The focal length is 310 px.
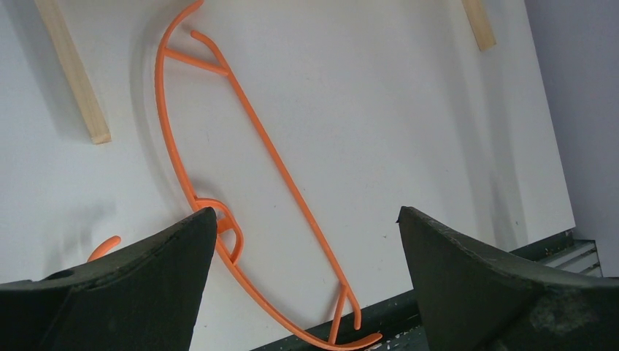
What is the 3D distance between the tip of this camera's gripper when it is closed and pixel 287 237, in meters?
0.17

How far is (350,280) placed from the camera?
0.34 meters

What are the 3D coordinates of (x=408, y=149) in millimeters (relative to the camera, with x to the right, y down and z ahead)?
(129, -36, 416)

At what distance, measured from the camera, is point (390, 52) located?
0.43 m

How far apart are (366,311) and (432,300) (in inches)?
10.29

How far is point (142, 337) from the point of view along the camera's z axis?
3.31 inches

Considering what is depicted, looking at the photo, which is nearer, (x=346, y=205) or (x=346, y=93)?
(x=346, y=205)

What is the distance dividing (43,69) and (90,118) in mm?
55

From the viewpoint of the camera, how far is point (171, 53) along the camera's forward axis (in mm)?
270

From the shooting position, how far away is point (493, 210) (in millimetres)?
491

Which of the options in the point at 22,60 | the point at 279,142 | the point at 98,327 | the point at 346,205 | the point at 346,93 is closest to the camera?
the point at 98,327

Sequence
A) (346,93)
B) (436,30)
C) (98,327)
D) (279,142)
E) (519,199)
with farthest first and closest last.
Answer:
1. (519,199)
2. (436,30)
3. (346,93)
4. (279,142)
5. (98,327)

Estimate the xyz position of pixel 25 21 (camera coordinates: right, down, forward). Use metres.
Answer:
(-0.211, -0.114, 0.230)

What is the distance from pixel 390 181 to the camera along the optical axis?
1.283 feet

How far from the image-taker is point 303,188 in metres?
0.33

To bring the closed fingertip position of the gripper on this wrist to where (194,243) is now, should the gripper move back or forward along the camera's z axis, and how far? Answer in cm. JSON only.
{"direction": "back", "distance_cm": 2.8}

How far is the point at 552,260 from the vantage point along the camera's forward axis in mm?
573

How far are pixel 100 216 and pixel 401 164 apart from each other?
0.33m

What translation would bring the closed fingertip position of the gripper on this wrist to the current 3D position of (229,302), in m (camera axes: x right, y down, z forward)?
(-0.070, 0.092, 0.124)

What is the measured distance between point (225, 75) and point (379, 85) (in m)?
0.20

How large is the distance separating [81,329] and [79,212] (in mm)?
208

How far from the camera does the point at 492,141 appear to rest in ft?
1.71

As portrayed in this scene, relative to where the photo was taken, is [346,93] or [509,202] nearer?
[346,93]

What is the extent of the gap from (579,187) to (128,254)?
842 millimetres

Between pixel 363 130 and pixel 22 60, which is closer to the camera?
pixel 22 60

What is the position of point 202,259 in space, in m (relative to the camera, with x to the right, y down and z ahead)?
(-0.045, 0.034, 0.130)

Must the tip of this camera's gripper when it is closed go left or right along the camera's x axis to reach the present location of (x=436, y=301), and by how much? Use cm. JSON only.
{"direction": "right", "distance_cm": 4.5}
